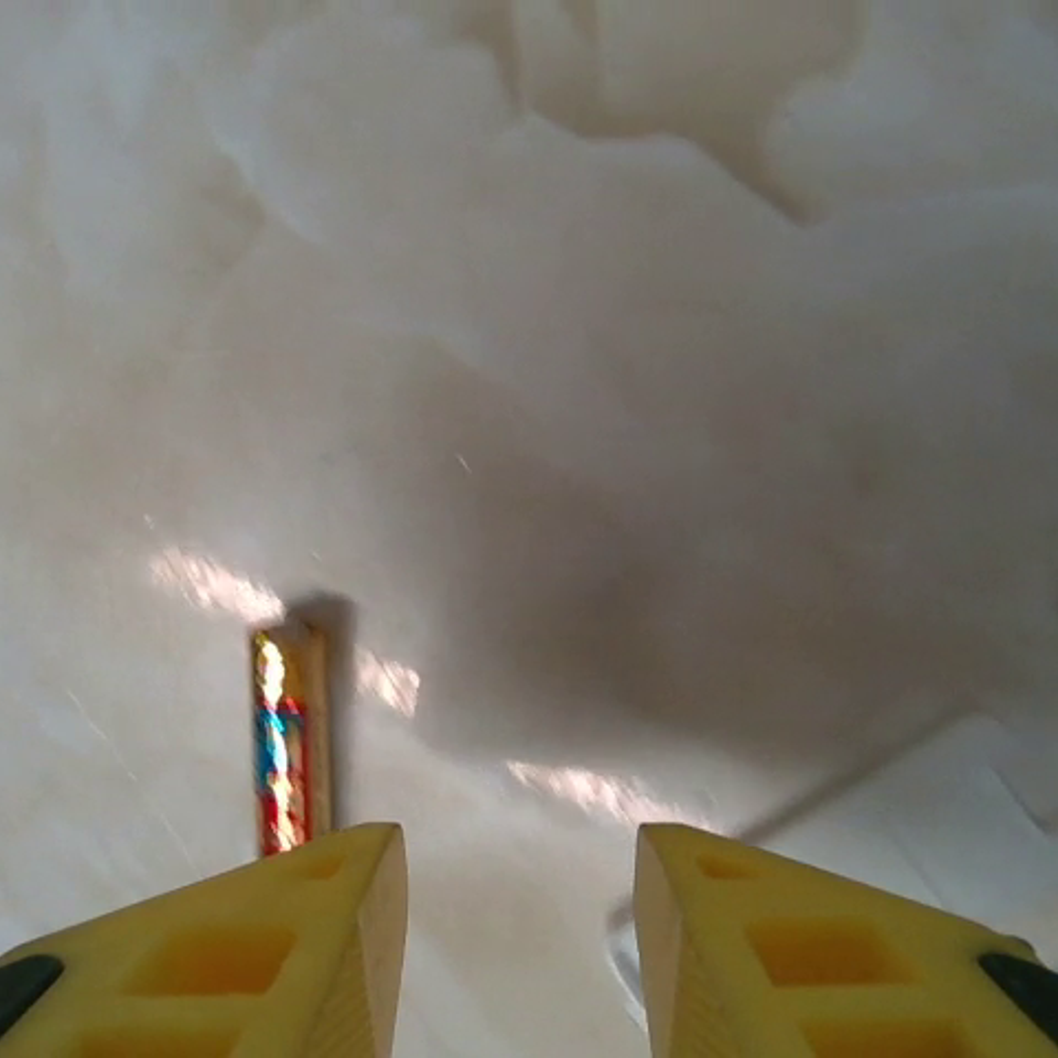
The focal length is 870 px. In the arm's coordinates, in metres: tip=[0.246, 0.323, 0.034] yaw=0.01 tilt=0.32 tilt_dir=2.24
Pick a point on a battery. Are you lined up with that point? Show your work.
Battery: pixel (285, 772)
Spot straight below the gripper: (555, 768)
Offset right in the image ≈ -0.034 m
Offset up in the image ≈ 0.000 m
Image right, in the arm's axes = (cos(yaw), sin(yaw)) = (cos(0.01), sin(0.01)) = (1.000, 0.010)
Image up, in the arm's axes = (-sin(yaw), cos(yaw)) = (-0.010, 1.000)
Move = offset right × image right + offset up × image up = -0.034 × (1.000, 0.010) + 0.000 × (-0.010, 1.000) = (-0.034, 0.000) m
Goal = tip + move = (0.246, 0.323) + (-0.034, 0.000) = (0.212, 0.323) m
Length of the move = √((-0.034)² + 0.000²) = 0.034 m
Lined up (within 0.02 m)? 0.034 ≥ 0.02, so no
